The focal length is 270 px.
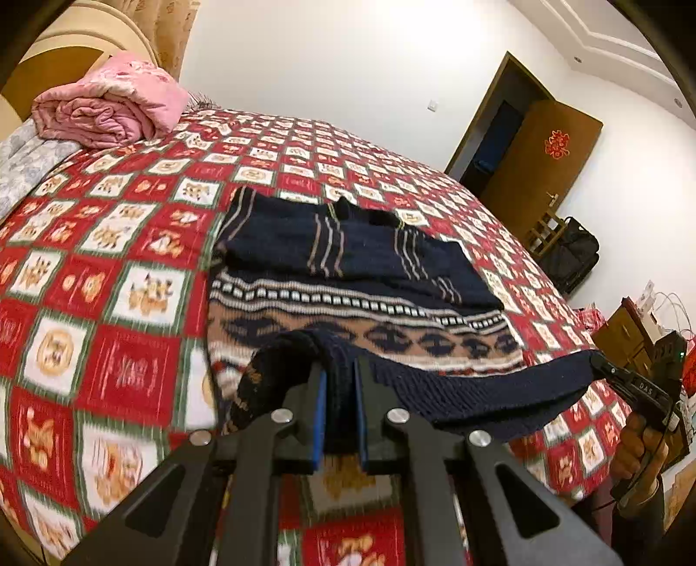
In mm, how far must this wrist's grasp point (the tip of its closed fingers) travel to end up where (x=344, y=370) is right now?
28

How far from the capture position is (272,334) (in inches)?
9.77

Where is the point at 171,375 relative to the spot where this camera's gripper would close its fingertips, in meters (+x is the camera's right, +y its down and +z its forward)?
(-0.147, 0.034, 0.061)

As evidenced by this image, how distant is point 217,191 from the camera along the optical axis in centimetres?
42.5

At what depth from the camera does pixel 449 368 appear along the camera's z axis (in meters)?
0.305

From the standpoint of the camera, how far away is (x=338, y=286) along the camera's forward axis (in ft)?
1.113

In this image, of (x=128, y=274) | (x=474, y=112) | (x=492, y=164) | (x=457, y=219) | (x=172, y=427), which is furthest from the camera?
(x=492, y=164)

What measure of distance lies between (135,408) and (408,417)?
21.4cm

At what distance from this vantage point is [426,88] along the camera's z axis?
1.710m

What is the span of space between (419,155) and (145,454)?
271.3 centimetres

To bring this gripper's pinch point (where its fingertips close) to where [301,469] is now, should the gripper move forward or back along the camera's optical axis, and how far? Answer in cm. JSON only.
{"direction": "back", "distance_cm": 6.8}

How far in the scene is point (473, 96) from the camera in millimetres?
1760

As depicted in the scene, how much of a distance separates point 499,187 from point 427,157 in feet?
3.517

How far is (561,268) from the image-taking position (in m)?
1.712

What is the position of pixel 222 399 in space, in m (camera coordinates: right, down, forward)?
(-0.092, 0.081, 0.184)

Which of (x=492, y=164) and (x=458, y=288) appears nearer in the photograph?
(x=458, y=288)

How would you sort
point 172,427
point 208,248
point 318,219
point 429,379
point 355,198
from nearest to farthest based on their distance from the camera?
point 429,379, point 172,427, point 208,248, point 318,219, point 355,198

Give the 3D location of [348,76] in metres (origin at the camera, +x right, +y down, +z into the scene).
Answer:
(0.062, -1.745, 1.573)

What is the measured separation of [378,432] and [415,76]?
8.342 feet

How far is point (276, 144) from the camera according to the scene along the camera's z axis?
0.743 m

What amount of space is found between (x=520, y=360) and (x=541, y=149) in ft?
9.605

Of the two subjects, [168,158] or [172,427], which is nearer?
[172,427]

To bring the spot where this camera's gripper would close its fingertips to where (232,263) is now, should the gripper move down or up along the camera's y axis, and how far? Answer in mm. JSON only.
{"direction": "up", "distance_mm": 74}

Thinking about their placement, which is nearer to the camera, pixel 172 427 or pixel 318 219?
pixel 172 427

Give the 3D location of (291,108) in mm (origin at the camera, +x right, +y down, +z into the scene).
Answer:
(-387, -1485, 1687)

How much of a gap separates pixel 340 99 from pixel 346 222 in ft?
6.321

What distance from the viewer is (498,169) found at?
256.1 centimetres
